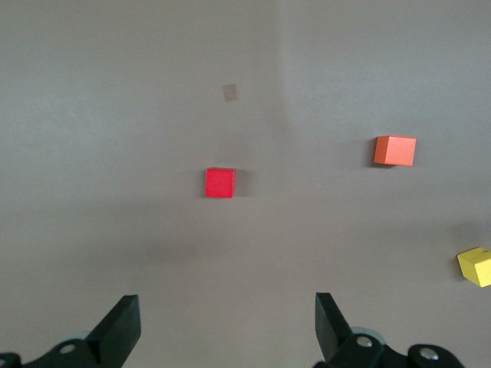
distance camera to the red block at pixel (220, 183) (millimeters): 516
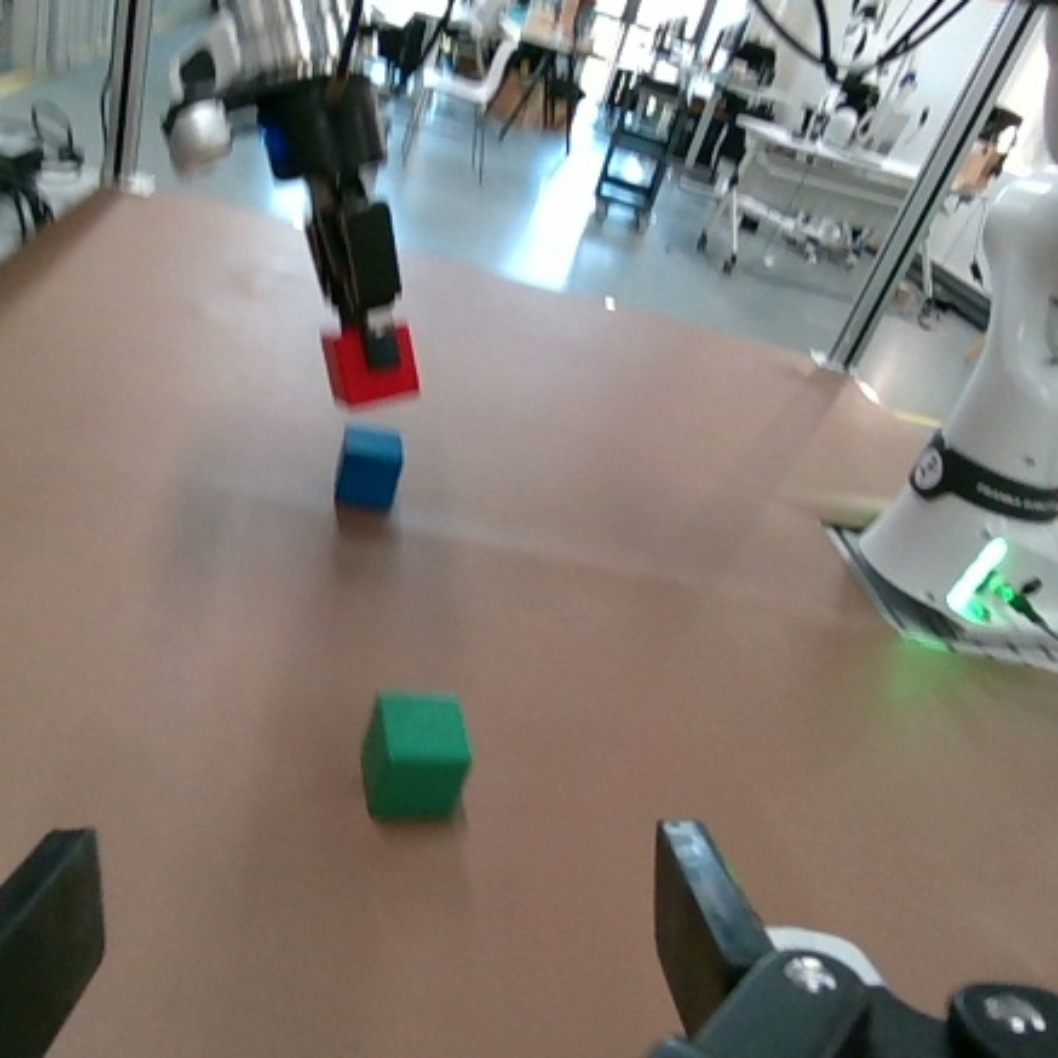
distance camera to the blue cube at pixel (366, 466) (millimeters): 802
